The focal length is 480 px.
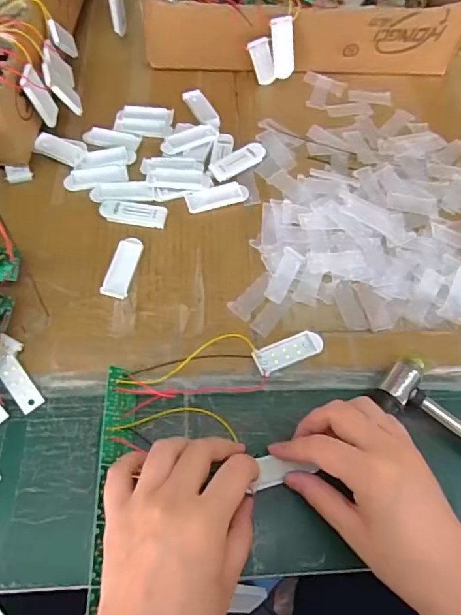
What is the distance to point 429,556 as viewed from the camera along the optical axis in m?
0.271

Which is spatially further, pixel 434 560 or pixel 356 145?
pixel 356 145

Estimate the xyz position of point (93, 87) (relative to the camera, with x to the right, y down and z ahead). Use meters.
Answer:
(-0.149, -0.241, 0.523)

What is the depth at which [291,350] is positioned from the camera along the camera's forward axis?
380mm

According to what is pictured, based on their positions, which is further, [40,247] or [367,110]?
[367,110]

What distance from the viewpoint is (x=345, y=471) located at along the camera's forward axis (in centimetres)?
28.8

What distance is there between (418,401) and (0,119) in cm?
40.1

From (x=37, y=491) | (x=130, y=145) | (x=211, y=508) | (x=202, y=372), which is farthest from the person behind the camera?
(x=130, y=145)

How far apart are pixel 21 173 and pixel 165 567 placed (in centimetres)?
35.9

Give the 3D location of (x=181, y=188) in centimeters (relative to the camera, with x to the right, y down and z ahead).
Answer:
(-4.5, -11.0, 44.1)

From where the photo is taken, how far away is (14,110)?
409 millimetres

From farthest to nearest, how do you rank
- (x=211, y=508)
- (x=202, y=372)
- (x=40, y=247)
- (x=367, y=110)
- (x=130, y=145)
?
(x=367, y=110) → (x=130, y=145) → (x=40, y=247) → (x=202, y=372) → (x=211, y=508)

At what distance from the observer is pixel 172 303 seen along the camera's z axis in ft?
1.307

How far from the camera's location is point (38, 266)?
1.304 ft

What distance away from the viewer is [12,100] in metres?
0.404

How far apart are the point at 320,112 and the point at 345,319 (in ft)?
0.824

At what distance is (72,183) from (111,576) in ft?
1.073

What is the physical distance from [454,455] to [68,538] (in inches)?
10.82

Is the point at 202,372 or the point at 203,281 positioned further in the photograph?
the point at 203,281

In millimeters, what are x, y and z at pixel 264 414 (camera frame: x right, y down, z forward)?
(25, 81, 361)

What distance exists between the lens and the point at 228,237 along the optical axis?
16.86 inches

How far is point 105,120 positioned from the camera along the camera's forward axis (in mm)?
488

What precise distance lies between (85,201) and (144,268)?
0.090 m
